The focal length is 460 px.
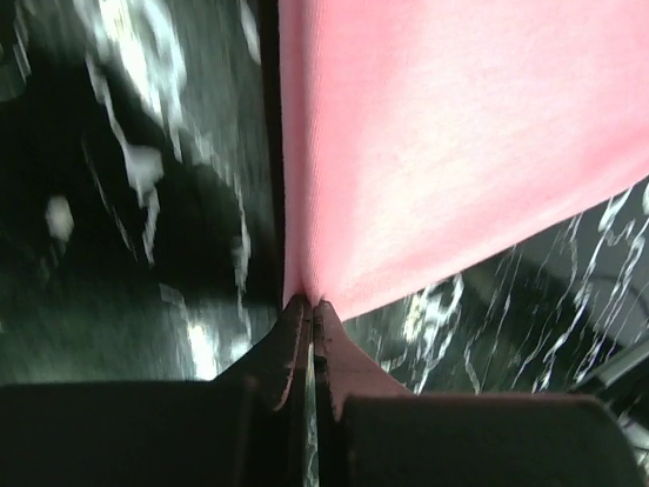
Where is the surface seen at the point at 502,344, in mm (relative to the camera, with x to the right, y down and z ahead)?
(101, 57, 260)

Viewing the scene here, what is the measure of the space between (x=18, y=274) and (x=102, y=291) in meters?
0.019

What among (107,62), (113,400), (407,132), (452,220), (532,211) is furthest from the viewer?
(532,211)

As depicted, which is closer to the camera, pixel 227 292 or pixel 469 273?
pixel 227 292

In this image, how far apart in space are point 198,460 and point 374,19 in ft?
0.377

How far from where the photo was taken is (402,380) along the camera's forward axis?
0.217 meters

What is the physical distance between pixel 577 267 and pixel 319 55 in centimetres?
22.1

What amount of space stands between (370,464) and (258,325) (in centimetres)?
12.1

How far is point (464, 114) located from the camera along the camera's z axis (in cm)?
15.0

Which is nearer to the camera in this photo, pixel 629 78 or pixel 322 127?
pixel 322 127

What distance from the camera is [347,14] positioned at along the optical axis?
113mm

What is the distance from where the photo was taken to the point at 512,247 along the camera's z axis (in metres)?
0.212

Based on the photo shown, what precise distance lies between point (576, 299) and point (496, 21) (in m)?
0.211

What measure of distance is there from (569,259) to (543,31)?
5.71 inches

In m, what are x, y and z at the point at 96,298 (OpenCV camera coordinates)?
(-0.057, 0.014, 0.114)

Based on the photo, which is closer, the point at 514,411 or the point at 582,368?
the point at 514,411

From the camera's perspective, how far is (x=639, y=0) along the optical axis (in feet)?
0.543

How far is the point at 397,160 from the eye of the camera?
0.475ft

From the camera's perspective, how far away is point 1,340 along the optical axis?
0.346 ft

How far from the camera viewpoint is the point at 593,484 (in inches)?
1.18

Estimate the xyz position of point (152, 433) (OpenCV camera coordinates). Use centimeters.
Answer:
(-1.2, 1.3, 3.2)

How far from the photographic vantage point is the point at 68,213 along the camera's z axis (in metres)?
0.101

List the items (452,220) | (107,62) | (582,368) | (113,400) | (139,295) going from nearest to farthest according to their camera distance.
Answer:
(113,400) < (107,62) < (139,295) < (452,220) < (582,368)
